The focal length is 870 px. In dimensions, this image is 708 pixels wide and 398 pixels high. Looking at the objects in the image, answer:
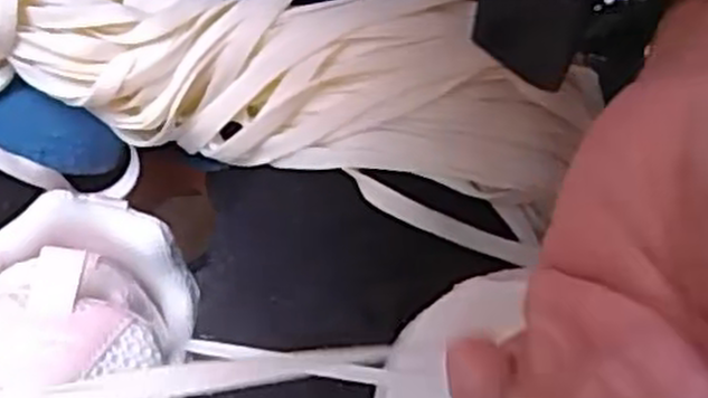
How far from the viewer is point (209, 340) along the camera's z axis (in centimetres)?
31.0

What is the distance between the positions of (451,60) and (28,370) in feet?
0.571

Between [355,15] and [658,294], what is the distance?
0.159 meters

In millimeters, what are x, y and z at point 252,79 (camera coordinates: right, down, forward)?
(-39, -45, 322)

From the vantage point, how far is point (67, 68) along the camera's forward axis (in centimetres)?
31.7

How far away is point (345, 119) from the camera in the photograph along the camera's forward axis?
1.020 ft

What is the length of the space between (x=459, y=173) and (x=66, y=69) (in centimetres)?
15.1

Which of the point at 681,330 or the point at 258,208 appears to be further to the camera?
the point at 258,208

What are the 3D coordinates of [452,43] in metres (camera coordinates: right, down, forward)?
(0.034, -0.056, 0.311)

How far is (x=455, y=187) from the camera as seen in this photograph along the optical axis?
1.059 ft

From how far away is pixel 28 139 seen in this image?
1.073ft

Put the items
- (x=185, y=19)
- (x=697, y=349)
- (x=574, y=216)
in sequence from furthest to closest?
1. (x=185, y=19)
2. (x=574, y=216)
3. (x=697, y=349)

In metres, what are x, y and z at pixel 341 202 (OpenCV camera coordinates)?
(-0.005, 0.001, 0.314)

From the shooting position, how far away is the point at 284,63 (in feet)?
1.036

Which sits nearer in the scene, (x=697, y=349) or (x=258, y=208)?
(x=697, y=349)

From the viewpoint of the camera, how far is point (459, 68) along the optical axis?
0.308 metres

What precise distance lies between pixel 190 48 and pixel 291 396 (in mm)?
130

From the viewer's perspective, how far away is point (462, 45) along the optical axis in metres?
0.310

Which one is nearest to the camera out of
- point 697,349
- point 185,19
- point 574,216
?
point 697,349

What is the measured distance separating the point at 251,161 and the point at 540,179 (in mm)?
107

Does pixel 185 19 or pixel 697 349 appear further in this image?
pixel 185 19

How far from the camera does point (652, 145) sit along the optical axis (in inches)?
7.92
